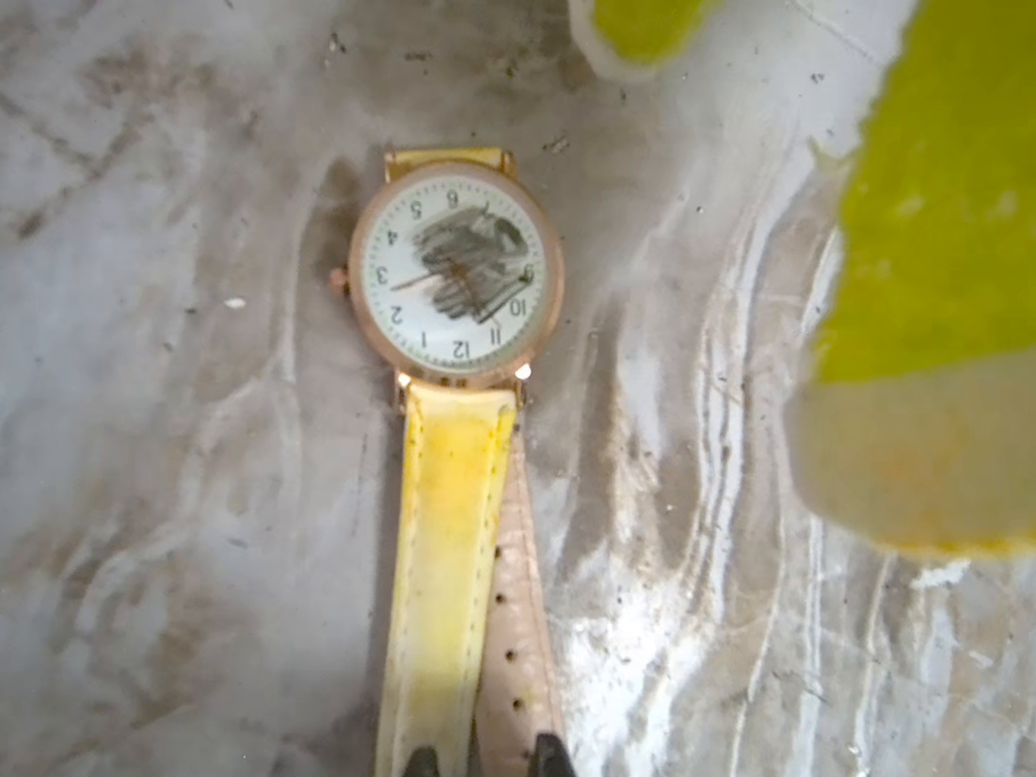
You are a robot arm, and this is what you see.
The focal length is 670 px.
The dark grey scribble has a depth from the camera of 4 inches.
